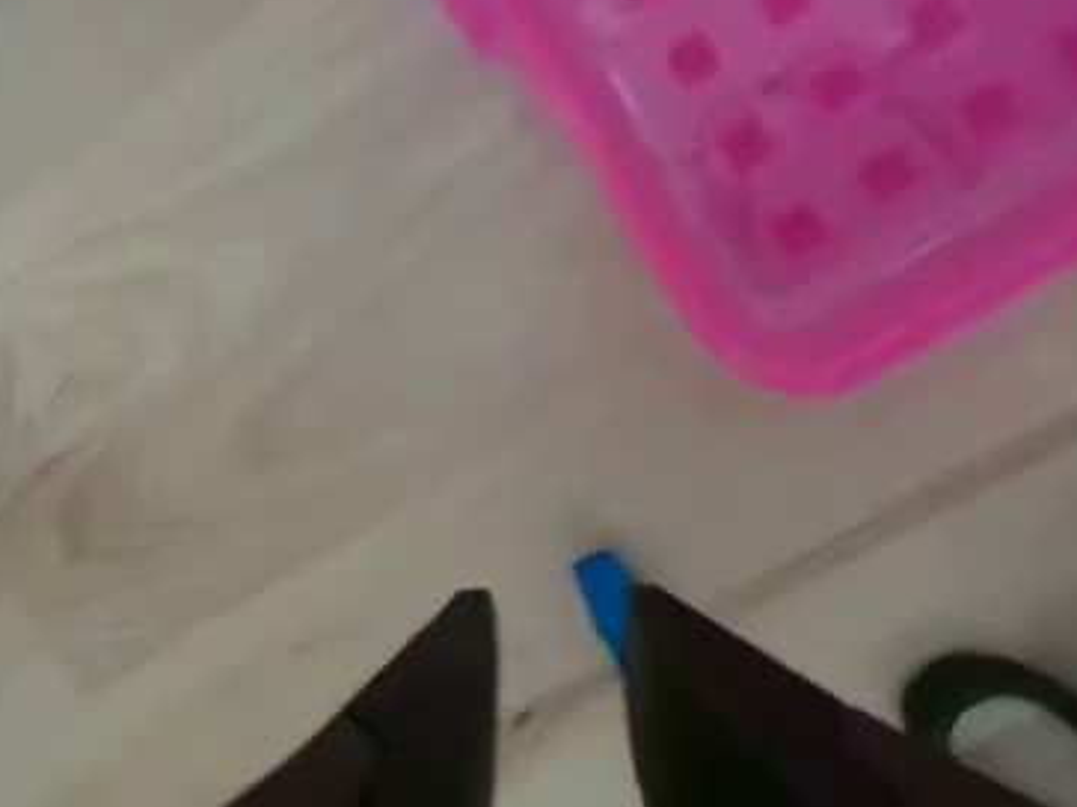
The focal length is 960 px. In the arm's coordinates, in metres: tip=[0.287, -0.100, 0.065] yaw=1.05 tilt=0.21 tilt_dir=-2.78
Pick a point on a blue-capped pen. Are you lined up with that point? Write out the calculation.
Blue-capped pen: pixel (600, 609)
Where the gripper would land: (583, 461)
Error right in the image ≈ 0.004 m
Error up in the image ≈ -0.029 m
Image right, in the arm's axes = (cos(yaw), sin(yaw)) = (cos(1.05), sin(1.05)) = (0.498, 0.867)
Image up, in the arm's axes = (-sin(yaw), cos(yaw)) = (-0.867, 0.498)
Move = error right × image right + error up × image up = 0.004 × (0.498, 0.867) + (-0.029) × (-0.867, 0.498) = (0.027, -0.011) m
Target = tip + move = (0.287, -0.100) + (0.027, -0.011) = (0.314, -0.111) m
Distance to move = √(0.027² + (-0.011)²) = 0.029 m
Lined up (within 0.02 m)? 0.029 ≥ 0.02, so no
